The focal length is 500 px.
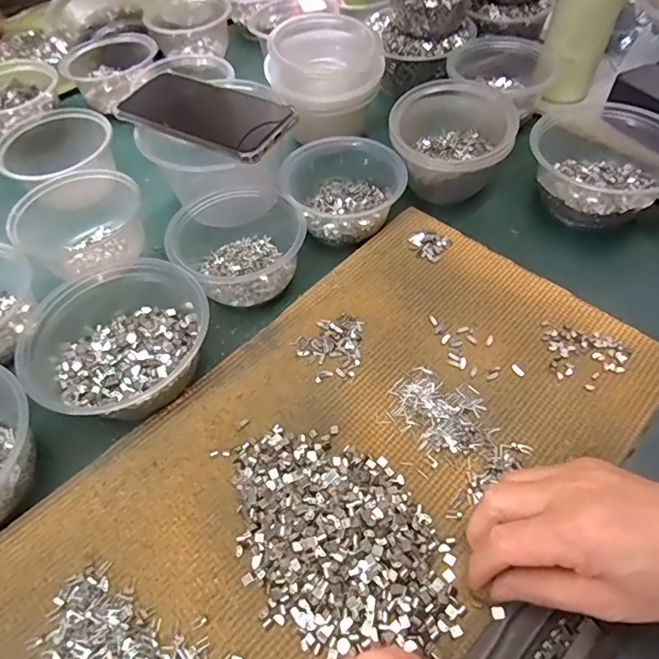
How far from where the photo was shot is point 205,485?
0.343m

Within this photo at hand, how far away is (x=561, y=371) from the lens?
1.230 ft

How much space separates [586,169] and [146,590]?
53.0 cm

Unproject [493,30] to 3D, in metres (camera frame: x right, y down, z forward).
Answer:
(0.199, -0.364, 0.609)

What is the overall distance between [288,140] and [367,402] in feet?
1.134

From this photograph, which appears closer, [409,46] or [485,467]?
[485,467]

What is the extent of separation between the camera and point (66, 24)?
0.633 m

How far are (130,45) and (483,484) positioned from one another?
67.4cm

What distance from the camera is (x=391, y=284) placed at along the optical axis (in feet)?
1.443

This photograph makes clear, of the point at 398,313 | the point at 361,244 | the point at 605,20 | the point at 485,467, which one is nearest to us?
the point at 485,467

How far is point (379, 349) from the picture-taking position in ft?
1.315

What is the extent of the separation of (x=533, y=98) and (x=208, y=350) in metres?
0.434

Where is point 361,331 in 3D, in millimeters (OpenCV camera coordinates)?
(26, 2, 410)

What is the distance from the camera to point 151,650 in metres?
0.285

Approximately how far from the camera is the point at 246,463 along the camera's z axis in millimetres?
345

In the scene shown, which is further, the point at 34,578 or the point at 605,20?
the point at 605,20

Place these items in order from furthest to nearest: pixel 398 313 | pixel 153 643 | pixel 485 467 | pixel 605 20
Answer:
pixel 605 20
pixel 398 313
pixel 485 467
pixel 153 643

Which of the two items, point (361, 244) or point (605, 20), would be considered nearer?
point (361, 244)

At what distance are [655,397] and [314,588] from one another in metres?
0.271

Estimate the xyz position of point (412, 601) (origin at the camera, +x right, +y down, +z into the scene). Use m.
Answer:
(0.047, 0.156, 0.288)

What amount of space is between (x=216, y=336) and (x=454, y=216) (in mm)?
274

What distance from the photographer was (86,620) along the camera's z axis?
0.292 metres

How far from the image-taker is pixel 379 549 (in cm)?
30.2
